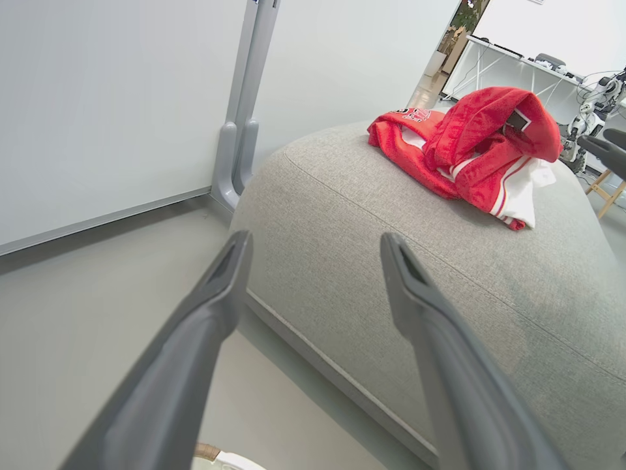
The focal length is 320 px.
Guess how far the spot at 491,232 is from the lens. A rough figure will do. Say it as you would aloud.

thirty-nine centimetres

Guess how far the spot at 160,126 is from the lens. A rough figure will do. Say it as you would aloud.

fifty-five centimetres

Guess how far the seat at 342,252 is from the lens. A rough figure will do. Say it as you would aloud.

thirty-nine centimetres

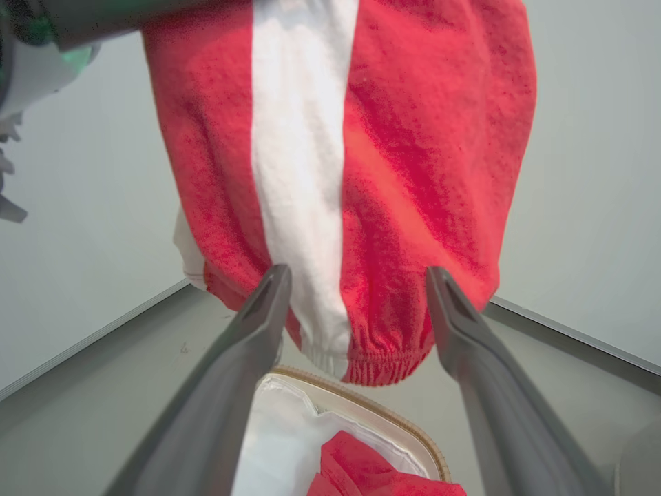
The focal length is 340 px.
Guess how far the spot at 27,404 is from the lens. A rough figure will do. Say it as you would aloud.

fifty-four centimetres

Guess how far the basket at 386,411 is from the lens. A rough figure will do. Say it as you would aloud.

forty-one centimetres

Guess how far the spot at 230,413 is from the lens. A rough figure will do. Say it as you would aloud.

seven centimetres

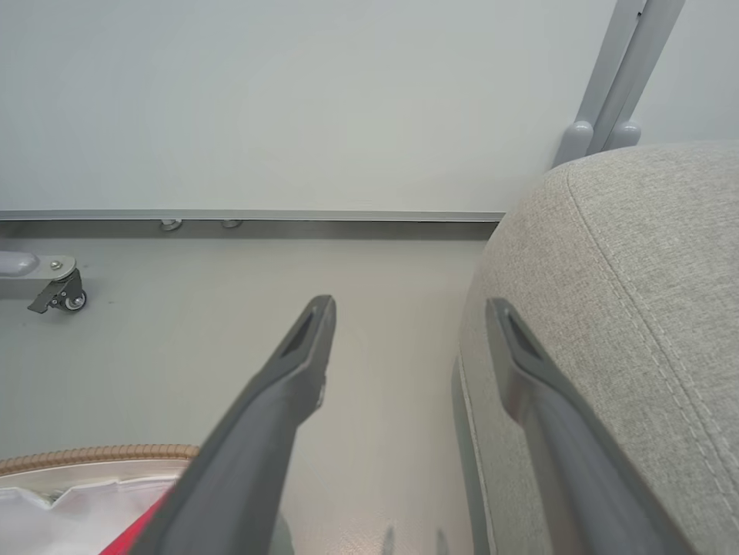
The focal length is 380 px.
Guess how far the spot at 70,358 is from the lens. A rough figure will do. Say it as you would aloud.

fifty-five centimetres

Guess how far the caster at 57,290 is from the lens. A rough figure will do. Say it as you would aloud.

fifty-six centimetres

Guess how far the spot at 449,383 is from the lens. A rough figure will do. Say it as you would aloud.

fifty centimetres

